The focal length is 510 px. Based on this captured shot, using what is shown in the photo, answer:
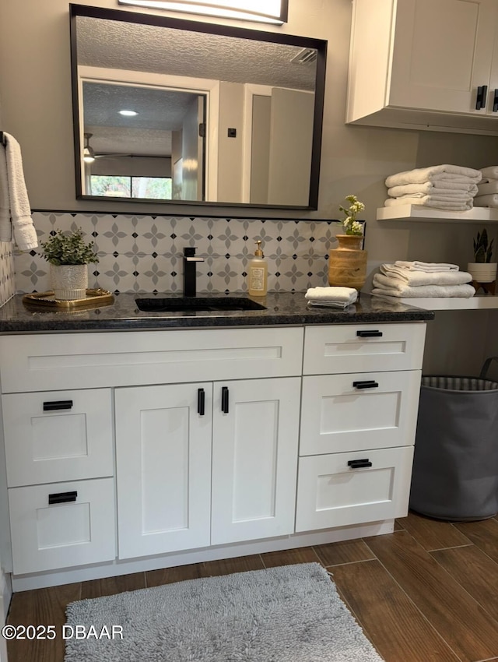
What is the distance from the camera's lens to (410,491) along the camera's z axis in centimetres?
221

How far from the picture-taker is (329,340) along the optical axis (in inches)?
71.0

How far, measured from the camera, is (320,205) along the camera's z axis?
2330 mm

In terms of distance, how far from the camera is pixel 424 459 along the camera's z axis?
85.0 inches

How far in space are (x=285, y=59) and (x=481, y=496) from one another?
2.02 m

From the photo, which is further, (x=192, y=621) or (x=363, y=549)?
(x=363, y=549)

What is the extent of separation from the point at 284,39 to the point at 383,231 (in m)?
0.94

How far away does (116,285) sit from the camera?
2.13m

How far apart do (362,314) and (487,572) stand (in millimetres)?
1052

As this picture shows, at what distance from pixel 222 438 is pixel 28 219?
0.94 metres

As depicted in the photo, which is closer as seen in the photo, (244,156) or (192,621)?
(192,621)

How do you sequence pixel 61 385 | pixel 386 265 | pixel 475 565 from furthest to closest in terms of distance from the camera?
1. pixel 386 265
2. pixel 475 565
3. pixel 61 385

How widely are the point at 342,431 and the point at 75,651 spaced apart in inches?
43.1

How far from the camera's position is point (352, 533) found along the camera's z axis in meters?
2.04

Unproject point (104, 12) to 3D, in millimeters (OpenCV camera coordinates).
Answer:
(-544, -1197, 1926)

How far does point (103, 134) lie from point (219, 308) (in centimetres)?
82

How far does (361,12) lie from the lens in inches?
84.3

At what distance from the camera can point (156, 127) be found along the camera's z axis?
2027mm

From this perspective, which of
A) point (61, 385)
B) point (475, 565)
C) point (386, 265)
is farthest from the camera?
point (386, 265)

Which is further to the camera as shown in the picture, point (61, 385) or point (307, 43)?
point (307, 43)

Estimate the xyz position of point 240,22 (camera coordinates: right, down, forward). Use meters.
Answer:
(-0.04, -1.26, 2.09)

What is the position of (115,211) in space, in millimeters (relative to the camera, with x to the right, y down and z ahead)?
(-545, -487, 2086)

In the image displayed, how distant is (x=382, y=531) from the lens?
2.09m
